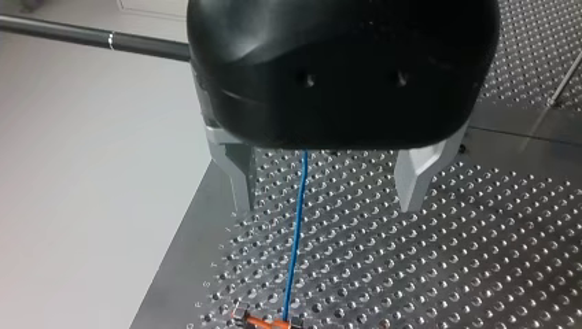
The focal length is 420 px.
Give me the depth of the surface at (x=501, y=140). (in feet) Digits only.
1.7
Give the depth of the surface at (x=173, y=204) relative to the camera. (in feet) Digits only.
4.6
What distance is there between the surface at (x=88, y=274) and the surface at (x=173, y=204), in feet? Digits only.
1.1
